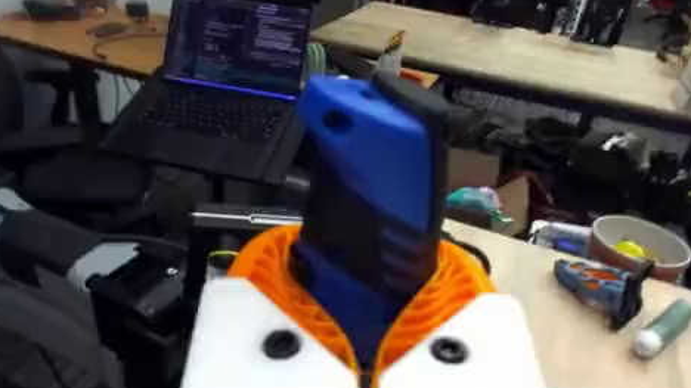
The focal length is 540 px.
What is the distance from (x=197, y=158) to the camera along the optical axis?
3.299 ft

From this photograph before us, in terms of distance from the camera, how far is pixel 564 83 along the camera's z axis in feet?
6.387

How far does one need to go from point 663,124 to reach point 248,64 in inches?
57.58

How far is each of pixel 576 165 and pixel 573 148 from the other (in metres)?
0.079

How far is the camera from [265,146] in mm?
1029

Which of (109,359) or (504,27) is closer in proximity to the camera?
(109,359)

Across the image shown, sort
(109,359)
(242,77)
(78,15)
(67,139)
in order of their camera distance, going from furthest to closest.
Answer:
(78,15)
(67,139)
(242,77)
(109,359)

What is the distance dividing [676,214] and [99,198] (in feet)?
7.124

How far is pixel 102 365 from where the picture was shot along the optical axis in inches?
16.30

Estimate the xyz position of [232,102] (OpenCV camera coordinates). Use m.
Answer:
(-0.231, -0.188, 1.112)

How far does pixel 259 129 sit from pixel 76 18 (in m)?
1.333

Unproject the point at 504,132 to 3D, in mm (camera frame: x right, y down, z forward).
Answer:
(751, -294, 2548)

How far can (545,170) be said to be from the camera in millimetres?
2357

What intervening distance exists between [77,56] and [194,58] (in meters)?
0.724

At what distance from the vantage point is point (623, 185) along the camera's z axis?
7.422 feet

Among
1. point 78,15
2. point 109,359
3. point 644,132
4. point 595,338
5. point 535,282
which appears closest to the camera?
point 109,359

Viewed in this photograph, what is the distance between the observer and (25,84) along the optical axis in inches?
79.02

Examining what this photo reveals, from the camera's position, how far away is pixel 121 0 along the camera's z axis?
2.354 m

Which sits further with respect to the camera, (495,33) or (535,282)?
(495,33)

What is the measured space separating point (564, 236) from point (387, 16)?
6.019ft

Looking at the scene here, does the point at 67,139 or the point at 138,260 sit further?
the point at 67,139

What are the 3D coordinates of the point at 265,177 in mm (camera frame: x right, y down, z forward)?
(-145, -29, 977)

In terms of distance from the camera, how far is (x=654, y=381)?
624 mm
